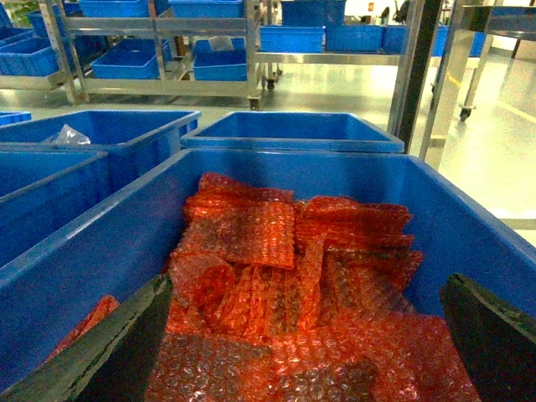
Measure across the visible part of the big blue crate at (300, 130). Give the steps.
Actual size ≈ 35.0 cm
Opposite edges: (201, 128), (388, 133)
Size in pixels = sqrt((388 - 201)^2 + (133 - 128)^2) = 187 px
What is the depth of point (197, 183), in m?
0.516
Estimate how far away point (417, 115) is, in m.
0.757
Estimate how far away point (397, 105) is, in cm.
76.3
